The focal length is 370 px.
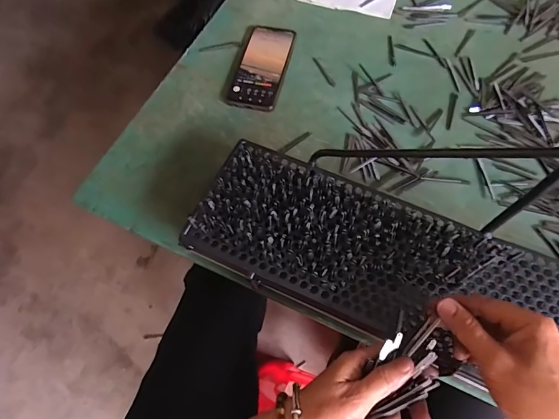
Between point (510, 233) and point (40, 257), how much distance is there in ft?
4.16

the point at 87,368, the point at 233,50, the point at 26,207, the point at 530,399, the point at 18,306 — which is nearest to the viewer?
the point at 530,399

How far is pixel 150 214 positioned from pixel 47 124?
3.540ft

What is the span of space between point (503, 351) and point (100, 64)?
1.56m

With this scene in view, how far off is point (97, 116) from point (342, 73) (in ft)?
3.63

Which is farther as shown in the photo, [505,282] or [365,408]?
[505,282]

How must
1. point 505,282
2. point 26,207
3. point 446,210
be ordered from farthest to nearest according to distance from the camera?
point 26,207 > point 446,210 > point 505,282

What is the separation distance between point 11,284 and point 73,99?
649 mm

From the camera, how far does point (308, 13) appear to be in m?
0.64

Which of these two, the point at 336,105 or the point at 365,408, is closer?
the point at 365,408

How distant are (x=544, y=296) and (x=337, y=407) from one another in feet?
0.78

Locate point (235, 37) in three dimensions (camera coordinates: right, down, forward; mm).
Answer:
(-72, -289, 623)

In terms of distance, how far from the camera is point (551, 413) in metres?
0.23

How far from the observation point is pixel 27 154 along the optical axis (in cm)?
131.9

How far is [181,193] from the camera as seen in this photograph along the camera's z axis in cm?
51.1

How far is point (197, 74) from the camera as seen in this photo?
60.4 centimetres

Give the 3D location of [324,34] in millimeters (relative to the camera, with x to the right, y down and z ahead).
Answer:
(77, -296, 618)

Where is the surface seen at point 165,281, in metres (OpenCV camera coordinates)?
(-0.333, 0.213, 1.110)

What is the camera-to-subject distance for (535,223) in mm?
441

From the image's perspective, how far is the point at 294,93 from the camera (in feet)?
1.85

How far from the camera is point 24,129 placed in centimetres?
130.1

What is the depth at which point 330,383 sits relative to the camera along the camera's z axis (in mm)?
297

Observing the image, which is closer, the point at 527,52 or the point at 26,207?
the point at 527,52
